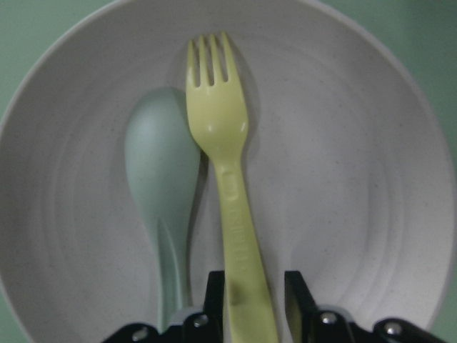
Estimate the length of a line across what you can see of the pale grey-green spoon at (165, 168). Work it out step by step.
True span ≈ 9.5 cm
Opposite edges: (150, 93), (190, 287)
Span in the image = sqrt((190 - 150)^2 + (287 - 93)^2) = 198 px
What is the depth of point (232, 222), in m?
0.153
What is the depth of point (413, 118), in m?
0.135
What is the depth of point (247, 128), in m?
0.149
